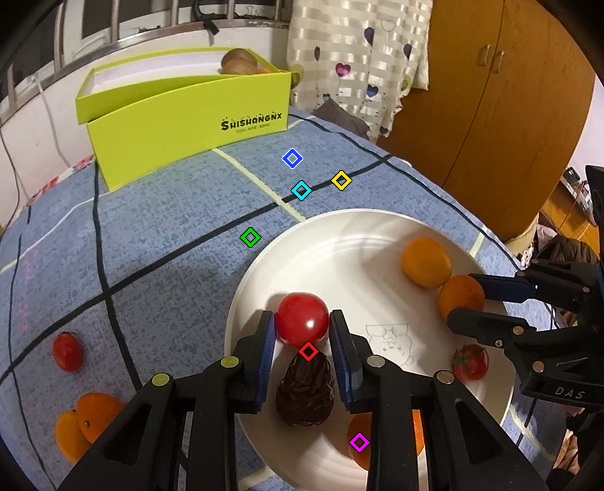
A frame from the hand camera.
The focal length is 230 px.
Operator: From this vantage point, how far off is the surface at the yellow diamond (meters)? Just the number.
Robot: 0.238
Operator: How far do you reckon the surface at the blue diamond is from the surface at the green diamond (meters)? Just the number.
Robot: 0.135
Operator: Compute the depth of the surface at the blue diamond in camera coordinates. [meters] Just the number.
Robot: 0.259
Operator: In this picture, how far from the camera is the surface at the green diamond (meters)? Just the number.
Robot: 0.176
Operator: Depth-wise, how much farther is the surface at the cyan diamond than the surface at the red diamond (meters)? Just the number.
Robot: 0.111
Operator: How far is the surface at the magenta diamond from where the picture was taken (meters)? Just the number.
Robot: 0.076
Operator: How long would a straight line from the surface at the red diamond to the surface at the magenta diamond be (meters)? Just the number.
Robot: 0.052
